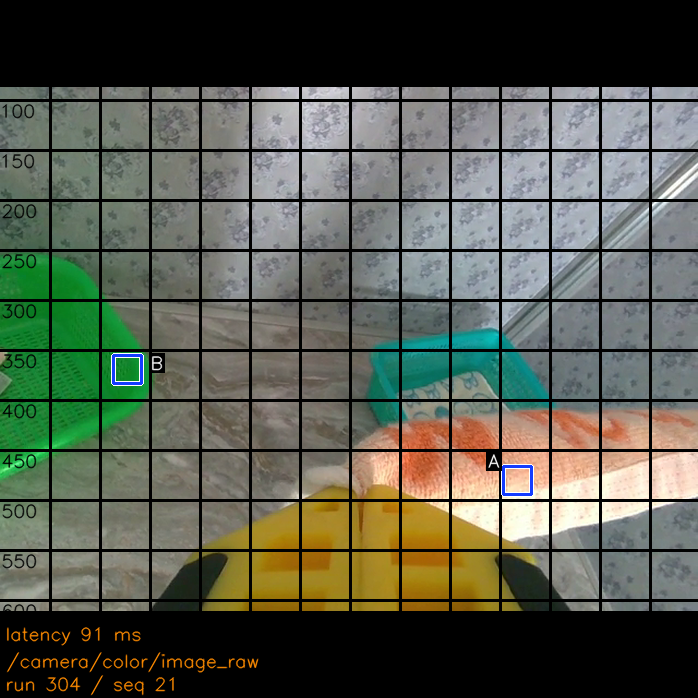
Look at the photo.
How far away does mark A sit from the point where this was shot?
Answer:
Estimated at 11.1 centimeters.
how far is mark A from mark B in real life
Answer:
About 53.0 centimeters apart.
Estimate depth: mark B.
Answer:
52.9 centimeters or so.
